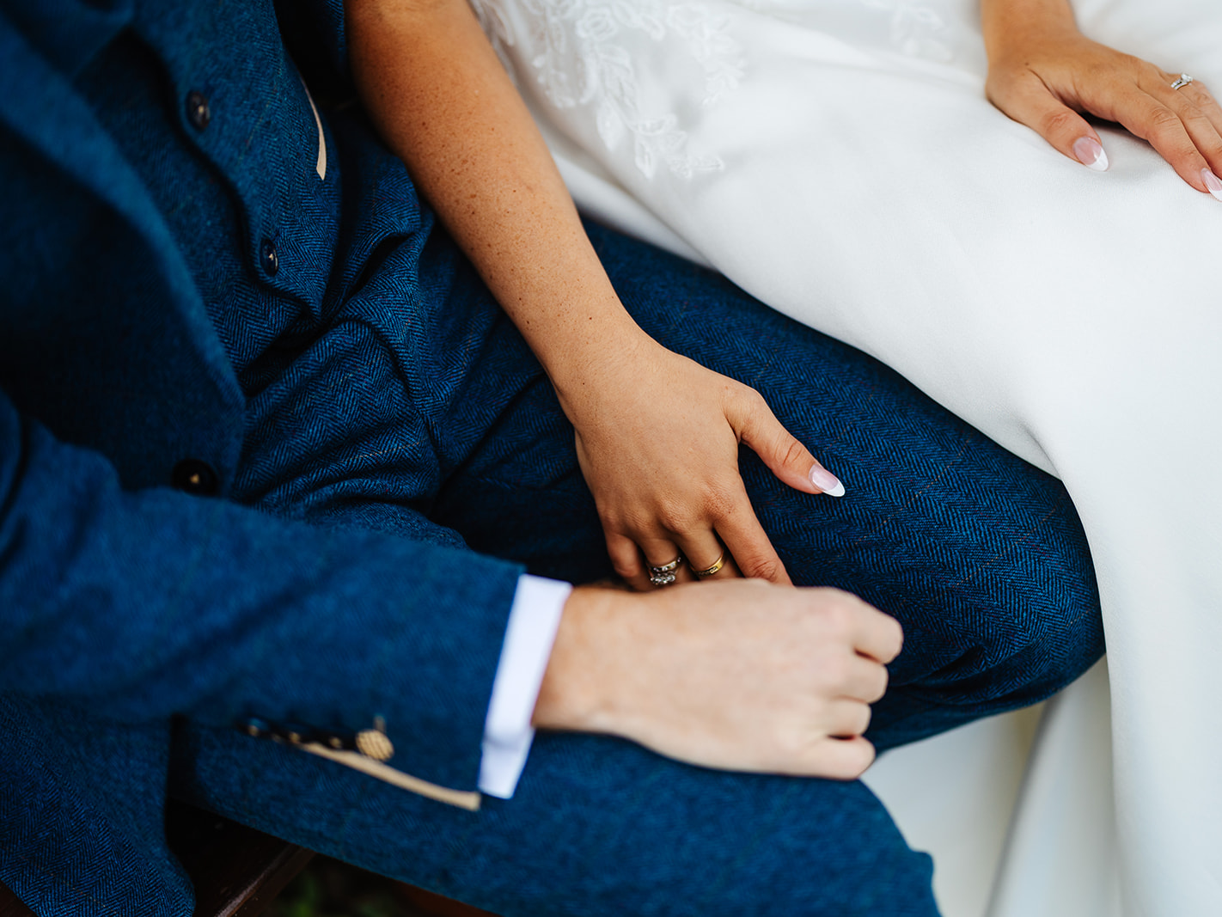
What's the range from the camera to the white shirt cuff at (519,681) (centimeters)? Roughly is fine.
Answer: 40 cm
